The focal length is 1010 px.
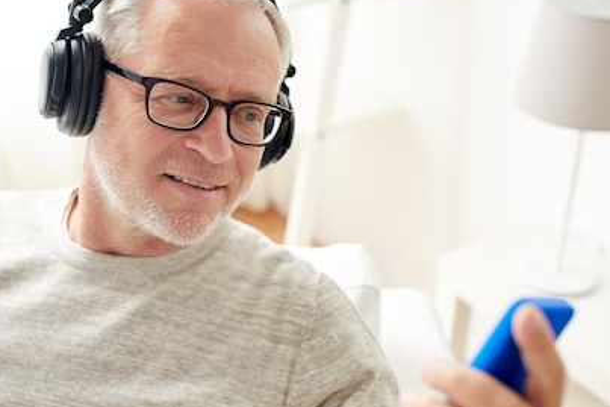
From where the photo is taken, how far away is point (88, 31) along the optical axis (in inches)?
54.9

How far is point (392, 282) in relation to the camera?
10.0ft

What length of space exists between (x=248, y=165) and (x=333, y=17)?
1118 millimetres

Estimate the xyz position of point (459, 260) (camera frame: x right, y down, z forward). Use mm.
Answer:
(350, 130, 2287)

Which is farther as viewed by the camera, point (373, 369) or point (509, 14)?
point (509, 14)

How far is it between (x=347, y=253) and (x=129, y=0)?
55 cm

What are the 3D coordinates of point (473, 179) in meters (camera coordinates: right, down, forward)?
(0.44, -0.06, 2.62)

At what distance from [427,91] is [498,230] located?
1.39ft

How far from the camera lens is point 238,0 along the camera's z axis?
1.34 metres

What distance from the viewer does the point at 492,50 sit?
2445mm

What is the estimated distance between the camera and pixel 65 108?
53.0 inches

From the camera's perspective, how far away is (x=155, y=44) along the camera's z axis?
1.32m

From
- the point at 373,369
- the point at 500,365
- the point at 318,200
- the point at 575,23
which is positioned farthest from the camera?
the point at 318,200

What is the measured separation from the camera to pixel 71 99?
1.34 metres

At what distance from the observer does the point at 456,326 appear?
7.59 ft

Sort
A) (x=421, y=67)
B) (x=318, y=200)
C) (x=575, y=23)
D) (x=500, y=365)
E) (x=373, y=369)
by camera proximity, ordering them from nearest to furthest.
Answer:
(x=500, y=365) < (x=373, y=369) < (x=575, y=23) < (x=421, y=67) < (x=318, y=200)

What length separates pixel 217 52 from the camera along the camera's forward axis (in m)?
1.32

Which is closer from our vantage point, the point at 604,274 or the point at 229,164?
the point at 229,164

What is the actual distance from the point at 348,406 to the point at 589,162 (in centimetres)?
124

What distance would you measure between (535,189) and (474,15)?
0.45 meters

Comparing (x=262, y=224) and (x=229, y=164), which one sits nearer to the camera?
(x=229, y=164)

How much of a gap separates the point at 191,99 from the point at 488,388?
762mm

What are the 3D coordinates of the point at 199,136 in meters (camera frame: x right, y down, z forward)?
(-0.14, -0.09, 1.33)
